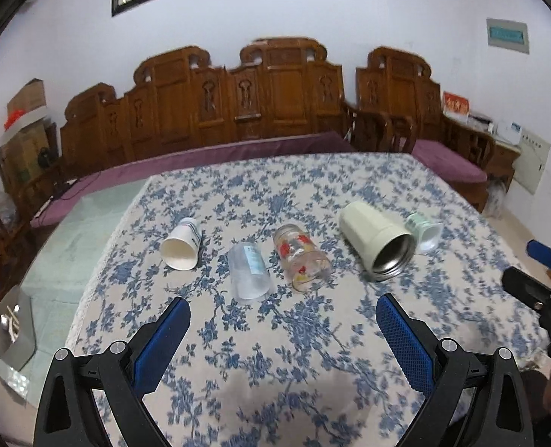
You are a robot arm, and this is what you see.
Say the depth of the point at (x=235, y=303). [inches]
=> 13.0 in
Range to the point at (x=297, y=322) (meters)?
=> 0.299 m
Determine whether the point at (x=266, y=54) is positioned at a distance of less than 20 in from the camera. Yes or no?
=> no
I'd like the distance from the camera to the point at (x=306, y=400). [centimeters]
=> 20.9 cm
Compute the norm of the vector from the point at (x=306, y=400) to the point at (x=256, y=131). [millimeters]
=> 1339 mm
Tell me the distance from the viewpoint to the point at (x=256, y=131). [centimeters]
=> 130.5 cm
